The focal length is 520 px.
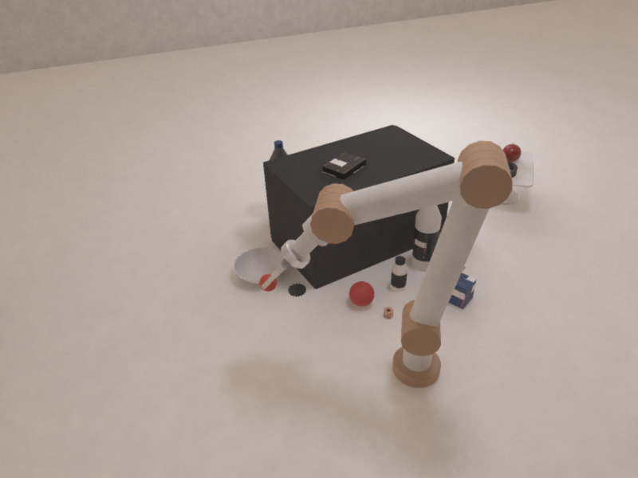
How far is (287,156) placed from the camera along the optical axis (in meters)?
1.67

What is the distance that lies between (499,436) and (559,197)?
1127 millimetres

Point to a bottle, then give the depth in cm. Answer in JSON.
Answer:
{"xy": [399, 274], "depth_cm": 153.2}

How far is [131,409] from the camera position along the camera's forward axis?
1.26 m

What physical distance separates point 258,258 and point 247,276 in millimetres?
82

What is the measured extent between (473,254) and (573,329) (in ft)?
1.30

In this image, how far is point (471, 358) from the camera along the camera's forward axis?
4.442 feet

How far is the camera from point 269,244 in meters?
1.79

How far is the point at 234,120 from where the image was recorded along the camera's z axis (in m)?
2.67

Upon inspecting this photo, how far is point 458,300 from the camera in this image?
149.6 centimetres

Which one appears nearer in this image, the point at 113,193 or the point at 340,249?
the point at 340,249

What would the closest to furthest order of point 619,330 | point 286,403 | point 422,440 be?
1. point 422,440
2. point 286,403
3. point 619,330

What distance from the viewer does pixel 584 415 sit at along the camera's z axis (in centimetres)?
120.7

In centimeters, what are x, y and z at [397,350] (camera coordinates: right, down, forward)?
(20.5, 29.0, 134.3)

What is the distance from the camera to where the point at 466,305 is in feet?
4.96

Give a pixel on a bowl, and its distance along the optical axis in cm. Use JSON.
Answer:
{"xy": [257, 264], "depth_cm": 169.5}

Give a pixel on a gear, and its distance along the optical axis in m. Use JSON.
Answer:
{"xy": [297, 290], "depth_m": 1.581}

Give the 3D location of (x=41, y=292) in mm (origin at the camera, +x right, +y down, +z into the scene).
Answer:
(-872, 169, 1621)

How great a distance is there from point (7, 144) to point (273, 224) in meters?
1.64

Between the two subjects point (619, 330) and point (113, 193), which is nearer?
point (619, 330)
